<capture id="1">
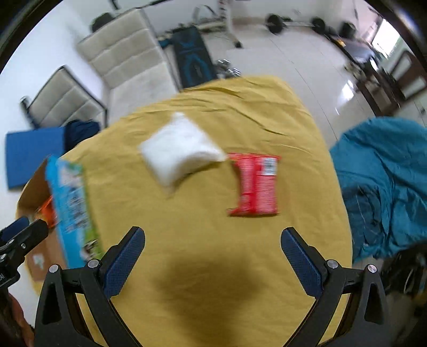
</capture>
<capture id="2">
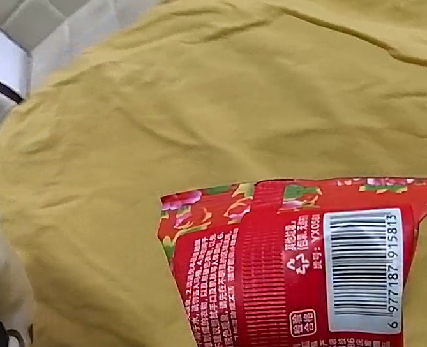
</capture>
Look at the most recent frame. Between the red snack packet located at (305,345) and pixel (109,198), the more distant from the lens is pixel (109,198).
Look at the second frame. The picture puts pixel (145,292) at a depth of 21.1 cm.
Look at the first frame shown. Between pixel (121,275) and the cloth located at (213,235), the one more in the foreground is pixel (121,275).
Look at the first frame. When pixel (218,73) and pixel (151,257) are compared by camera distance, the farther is pixel (218,73).
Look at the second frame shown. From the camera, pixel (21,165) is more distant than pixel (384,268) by 23.0 cm.
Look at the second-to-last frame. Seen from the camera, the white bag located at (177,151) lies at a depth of 25.8 cm.
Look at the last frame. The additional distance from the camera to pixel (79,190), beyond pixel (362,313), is 18.8 cm.
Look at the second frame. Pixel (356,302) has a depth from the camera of 7.1 cm.
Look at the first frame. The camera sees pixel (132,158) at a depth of 30.1 cm.
